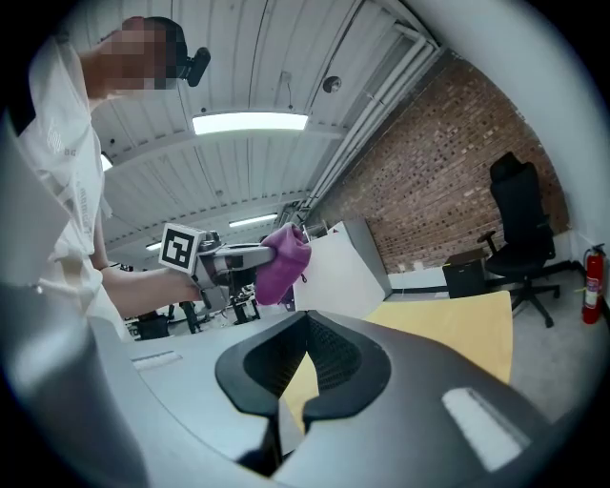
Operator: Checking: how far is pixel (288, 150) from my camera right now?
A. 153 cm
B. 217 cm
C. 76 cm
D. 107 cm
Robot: B
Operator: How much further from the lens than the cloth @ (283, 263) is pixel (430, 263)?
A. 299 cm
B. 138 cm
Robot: B
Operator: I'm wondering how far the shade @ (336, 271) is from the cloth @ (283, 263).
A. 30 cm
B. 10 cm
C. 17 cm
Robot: B
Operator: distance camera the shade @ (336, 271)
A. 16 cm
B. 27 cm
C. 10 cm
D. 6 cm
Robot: B
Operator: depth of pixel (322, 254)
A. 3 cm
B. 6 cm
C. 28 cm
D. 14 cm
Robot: C
